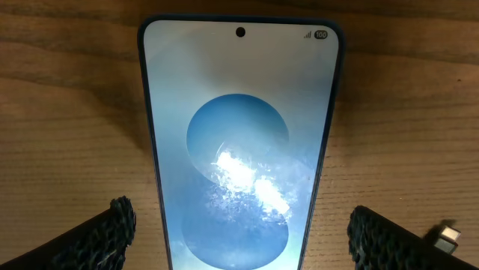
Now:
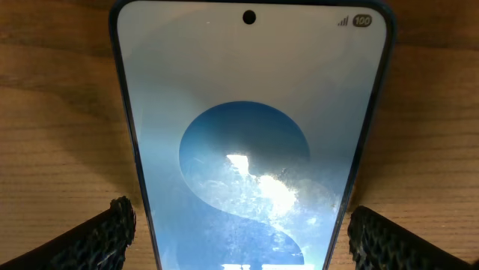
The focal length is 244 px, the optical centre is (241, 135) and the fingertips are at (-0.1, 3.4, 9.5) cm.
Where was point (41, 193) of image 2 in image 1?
[68, 175]
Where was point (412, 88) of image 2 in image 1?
[364, 84]
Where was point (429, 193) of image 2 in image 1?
[386, 170]
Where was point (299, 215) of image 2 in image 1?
[282, 188]
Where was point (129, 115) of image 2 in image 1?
[148, 108]
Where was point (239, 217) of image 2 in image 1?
[234, 190]
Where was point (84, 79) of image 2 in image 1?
[113, 79]
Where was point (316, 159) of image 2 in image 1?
[294, 139]
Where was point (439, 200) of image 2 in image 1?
[395, 176]
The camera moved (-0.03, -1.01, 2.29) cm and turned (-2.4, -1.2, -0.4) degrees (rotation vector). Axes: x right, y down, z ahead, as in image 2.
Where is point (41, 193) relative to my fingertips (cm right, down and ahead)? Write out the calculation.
Match in image 1: (68, 175)
Lens distortion: small
Without the rotation = (68, 175) rotated by (2.4, 1.2, 0.4) degrees = (76, 163)
Disparity in x = 76 - 41 = 35 px
Pixels from centre = 76 - 241 = -165 px
Depth = (focal length * move right - pixels from centre * move ahead) / disparity = (244 * (-0.03) - (-165) * 2.29) / 35 = (-7.32 - (-377.85)) / 35 = 370.53 / 35 = 10.6 cm
Right of the camera = (x - centre x) * depth / focal length = (41 - 241) * 10.6 / 244 = -8.7 cm
Down from the camera = (y - centre y) * depth / focal length = (193 - 135) * 10.6 / 244 = 2.5 cm
From the fingertips = (right, down, depth) - fingertips = (-8.7, 2.5, 10.6) - (-0.1, 3.4, 9.5) = (-8.6, -0.9, 1.1) cm
Is that point where the fingertips would close? no
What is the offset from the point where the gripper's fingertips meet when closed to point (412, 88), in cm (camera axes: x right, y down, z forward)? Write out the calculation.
Match in image 1: (364, 84)
Lens distortion: small
Without the rotation = (364, 84) rotated by (2.4, 1.2, 0.4) degrees = (372, 74)
Disparity in x = 372 - 412 = -40 px
Pixels from centre = 372 - 241 = 131 px
Depth = (focal length * move right - pixels from centre * move ahead) / disparity = (244 * (-0.03) - 131 * 2.29) / (-40) = (-7.32 - 299.99) / (-40) = -307.31 / (-40) = 7.7 cm
Right of the camera = (x - centre x) * depth / focal length = (412 - 241) * 7.7 / 244 = 5.4 cm
Down from the camera = (y - centre y) * depth / focal length = (88 - 135) * 7.7 / 244 = -1.5 cm
From the fingertips = (right, down, depth) - fingertips = (5.4, -1.5, 7.7) - (-0.1, 3.4, 9.5) = (5.5, -4.9, -1.8) cm
Is that point where the fingertips would close? no
